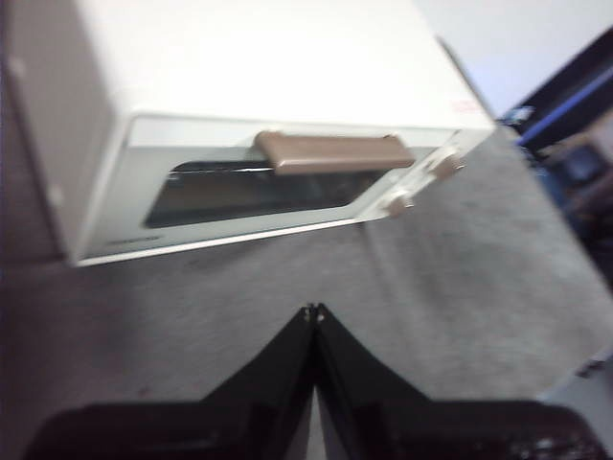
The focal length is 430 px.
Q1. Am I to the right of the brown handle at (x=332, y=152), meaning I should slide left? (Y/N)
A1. N

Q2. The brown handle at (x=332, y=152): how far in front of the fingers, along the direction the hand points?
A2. Estimated 6.8 inches.

